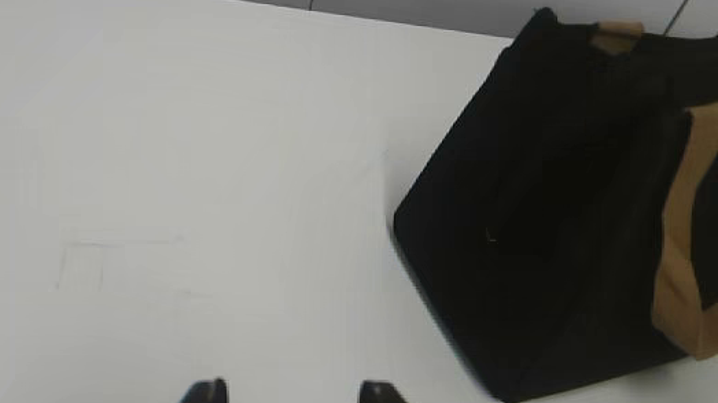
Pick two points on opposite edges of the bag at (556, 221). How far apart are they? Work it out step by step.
Physical size ≈ 20.1 cm
Edges: (556, 19), (556, 391)
Size in pixels = 391 - 19 = 372 px
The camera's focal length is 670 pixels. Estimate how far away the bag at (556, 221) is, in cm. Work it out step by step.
Distance from the camera = focal length * physical size / size in pixels = 670 * 20.1 / 372 = 36.2 cm
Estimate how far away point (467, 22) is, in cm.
73.9
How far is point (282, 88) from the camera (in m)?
0.56
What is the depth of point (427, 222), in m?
0.42
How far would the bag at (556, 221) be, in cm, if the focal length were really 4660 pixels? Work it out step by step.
Distance from the camera = focal length * physical size / size in pixels = 4660 * 20.1 / 372 = 251.8 cm
